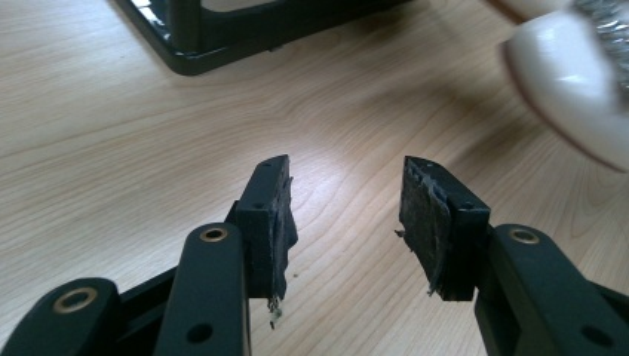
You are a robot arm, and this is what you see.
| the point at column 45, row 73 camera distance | 0.16 m. |
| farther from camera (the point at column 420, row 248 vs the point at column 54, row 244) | The point at column 54, row 244. |
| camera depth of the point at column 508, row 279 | 0.06 m. |
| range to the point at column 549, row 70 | 0.14 m. |
